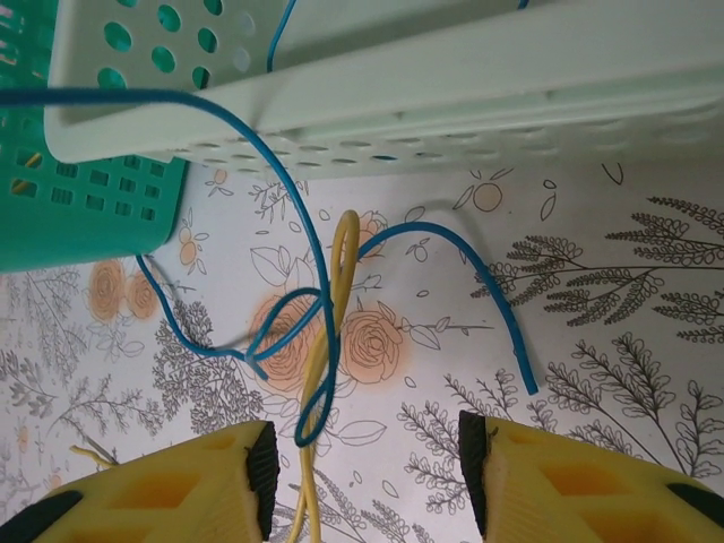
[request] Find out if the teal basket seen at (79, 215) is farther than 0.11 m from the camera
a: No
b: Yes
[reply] b
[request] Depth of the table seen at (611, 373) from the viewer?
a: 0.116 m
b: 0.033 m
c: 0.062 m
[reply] a
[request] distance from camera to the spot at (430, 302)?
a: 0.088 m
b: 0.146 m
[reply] b
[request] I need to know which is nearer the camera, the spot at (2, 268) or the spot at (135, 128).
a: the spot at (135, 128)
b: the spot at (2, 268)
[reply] a
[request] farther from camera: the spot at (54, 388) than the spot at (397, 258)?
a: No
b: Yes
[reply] b
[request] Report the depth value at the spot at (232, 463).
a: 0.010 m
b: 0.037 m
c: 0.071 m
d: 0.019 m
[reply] c
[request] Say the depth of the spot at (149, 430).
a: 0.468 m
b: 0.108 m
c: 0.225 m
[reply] c
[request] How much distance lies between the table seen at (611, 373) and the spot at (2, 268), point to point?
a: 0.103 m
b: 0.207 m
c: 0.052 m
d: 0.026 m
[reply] b
